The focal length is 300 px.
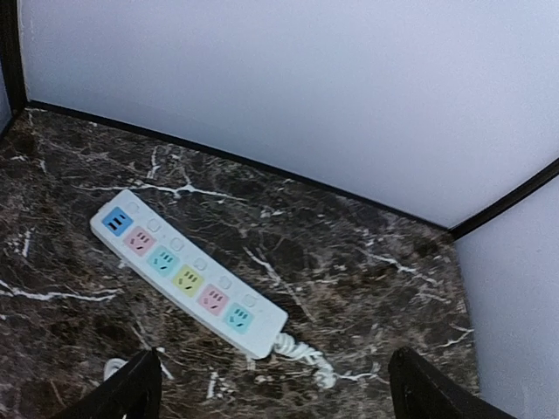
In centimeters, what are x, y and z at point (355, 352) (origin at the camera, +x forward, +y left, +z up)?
(46.2, -14.2, -24.2)

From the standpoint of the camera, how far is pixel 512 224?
66.7 cm

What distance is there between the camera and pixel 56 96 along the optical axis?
436 millimetres

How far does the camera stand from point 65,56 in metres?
0.37

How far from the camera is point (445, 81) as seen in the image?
1.376 feet

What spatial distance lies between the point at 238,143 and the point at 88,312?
0.39 metres

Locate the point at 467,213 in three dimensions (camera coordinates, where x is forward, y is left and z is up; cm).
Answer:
(76.6, -58.5, -0.8)

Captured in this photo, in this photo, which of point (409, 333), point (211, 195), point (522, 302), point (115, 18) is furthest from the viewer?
point (522, 302)

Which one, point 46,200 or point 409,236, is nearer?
point 46,200

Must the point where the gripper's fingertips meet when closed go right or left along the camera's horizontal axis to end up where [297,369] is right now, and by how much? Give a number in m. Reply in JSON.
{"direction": "right", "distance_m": 0.036}

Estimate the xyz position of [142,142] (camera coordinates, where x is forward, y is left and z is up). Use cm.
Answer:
(48.5, 22.7, 11.9)

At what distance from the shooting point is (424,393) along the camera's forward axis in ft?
0.22

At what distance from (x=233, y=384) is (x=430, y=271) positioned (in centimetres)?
54.3

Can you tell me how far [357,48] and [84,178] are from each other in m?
0.46

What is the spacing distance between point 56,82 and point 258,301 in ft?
1.70

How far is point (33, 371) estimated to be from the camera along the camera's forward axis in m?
0.25

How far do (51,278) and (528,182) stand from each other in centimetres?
106.8

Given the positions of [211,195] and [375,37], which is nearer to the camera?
[375,37]

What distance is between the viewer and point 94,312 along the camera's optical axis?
12.80 inches

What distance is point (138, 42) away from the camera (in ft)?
1.23

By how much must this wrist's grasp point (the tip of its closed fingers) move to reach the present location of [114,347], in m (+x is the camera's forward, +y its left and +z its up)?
(0.223, 0.201, -0.119)

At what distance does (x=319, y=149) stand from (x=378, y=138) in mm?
119

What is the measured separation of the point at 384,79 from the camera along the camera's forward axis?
0.43 m

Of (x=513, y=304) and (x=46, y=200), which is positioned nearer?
(x=46, y=200)

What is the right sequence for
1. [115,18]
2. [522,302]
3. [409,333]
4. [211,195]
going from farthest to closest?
[522,302] > [409,333] > [211,195] > [115,18]

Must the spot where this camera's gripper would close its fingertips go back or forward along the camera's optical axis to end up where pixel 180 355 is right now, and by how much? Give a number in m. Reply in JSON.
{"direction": "forward", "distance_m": 0.257}

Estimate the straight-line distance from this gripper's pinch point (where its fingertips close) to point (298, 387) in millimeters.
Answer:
366
